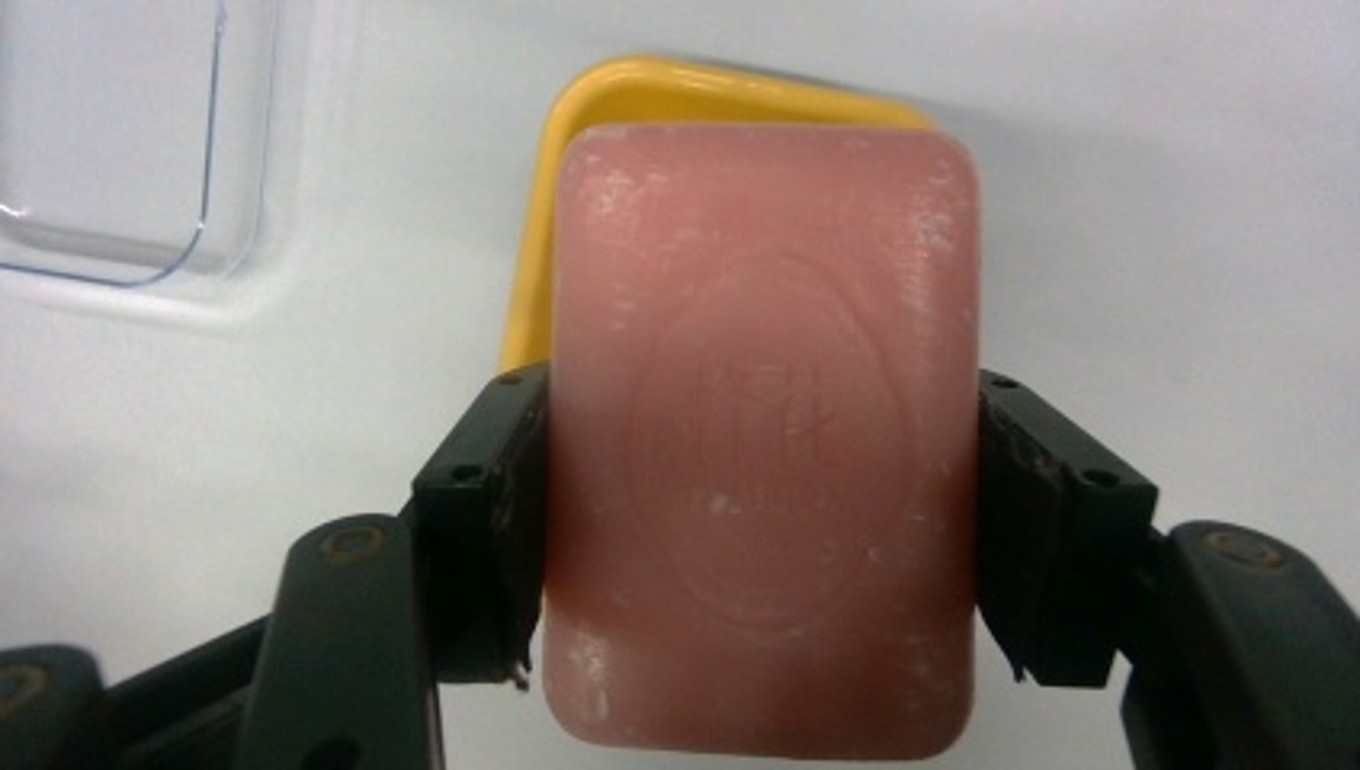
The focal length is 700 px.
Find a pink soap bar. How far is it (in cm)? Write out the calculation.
Location: (761, 421)
Opposite edges: (552, 437), (972, 444)
Apparent size = √((972 - 552)² + (444 - 437)²) = 420 px
Physical size ≈ 4.5 cm
Depth = focal length · physical size / apparent size = 700 · 4.5 / 420 = 7.5 cm
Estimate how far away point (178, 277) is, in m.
0.20
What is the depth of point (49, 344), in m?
0.21
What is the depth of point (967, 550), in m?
0.08
